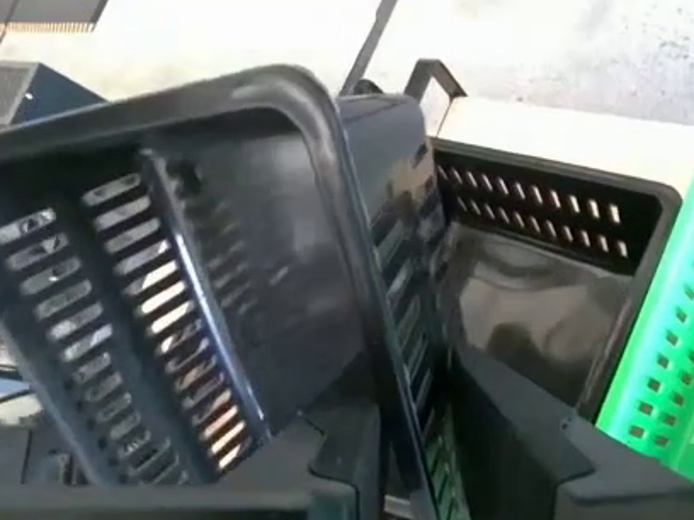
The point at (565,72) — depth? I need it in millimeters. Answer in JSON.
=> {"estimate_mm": 1272}
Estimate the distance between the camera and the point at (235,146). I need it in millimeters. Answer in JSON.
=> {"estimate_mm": 149}
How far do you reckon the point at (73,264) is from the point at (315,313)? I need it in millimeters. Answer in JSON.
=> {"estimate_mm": 66}
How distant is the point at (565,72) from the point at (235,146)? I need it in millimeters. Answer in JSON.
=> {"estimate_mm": 1315}
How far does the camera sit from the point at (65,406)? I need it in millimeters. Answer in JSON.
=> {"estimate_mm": 142}
